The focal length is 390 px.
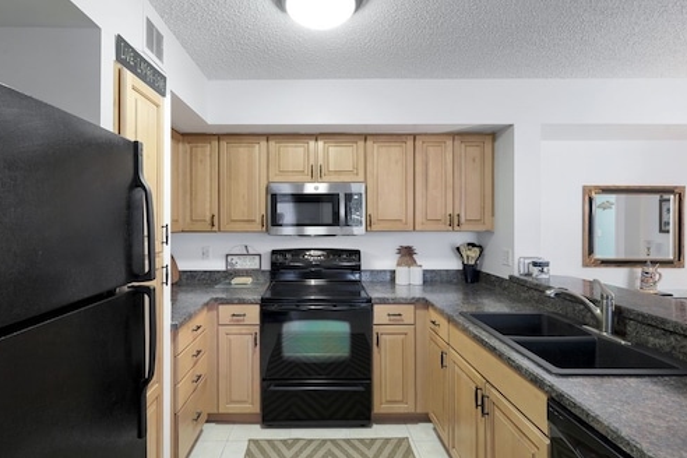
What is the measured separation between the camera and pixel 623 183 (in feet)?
11.9

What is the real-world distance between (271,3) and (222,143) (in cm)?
142

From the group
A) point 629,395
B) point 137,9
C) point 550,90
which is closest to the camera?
point 629,395

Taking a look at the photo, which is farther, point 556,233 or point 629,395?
point 556,233

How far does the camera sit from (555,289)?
2018 millimetres

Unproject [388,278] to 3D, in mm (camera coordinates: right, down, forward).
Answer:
(381, 430, 3453)

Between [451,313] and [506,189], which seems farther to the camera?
[506,189]

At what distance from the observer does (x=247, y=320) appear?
2737 millimetres

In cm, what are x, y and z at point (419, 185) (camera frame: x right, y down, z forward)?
(59, -35, 318)

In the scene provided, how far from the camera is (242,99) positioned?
2854 mm

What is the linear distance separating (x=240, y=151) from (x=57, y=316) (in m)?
2.50

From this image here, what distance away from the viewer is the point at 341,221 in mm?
3060

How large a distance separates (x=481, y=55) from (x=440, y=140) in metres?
0.78

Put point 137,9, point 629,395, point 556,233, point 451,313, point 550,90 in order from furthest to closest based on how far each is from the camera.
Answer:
point 556,233 → point 550,90 → point 451,313 → point 137,9 → point 629,395

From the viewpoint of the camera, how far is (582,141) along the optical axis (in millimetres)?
3568

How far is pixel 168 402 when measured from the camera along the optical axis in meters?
1.92

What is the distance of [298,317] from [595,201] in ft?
9.08

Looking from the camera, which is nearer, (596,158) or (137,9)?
(137,9)

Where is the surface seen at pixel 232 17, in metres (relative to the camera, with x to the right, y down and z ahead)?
(-0.57, -1.07, 1.96)

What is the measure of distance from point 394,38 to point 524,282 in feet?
5.77

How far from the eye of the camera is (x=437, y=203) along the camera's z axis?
320 centimetres

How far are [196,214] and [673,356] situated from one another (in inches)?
114

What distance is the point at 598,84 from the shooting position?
9.91 ft
